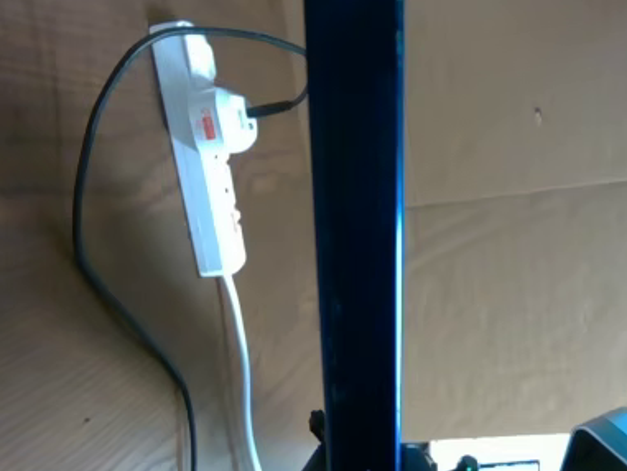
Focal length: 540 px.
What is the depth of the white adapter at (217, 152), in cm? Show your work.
Real span ≈ 19.4 cm
Edges: (193, 35), (241, 266)
Span in the image = √((241 − 193)² + (266 − 35)²) = 236 px
Depth = focal length × real span ÷ span in the image = 540 × 19.4 ÷ 236 = 44.4 cm
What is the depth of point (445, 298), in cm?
90.0
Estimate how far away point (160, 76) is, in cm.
42.0
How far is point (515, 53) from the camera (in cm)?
79.9
